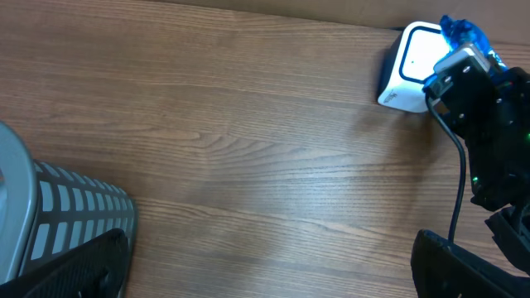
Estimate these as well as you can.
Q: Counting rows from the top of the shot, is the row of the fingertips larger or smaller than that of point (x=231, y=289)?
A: The row number is smaller for the fingertips.
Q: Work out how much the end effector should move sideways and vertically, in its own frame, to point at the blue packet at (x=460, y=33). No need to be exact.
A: You'd move 23 centimeters right and 6 centimeters up.
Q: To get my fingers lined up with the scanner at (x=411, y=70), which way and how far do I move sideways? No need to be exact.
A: 23 centimeters right, roughly.
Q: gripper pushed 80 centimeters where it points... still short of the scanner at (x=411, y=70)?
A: no
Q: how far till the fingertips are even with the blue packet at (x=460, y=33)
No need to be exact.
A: That'd be 28 centimeters.
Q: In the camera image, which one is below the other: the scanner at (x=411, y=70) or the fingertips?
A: In the camera image, the fingertips are below the scanner at (x=411, y=70).
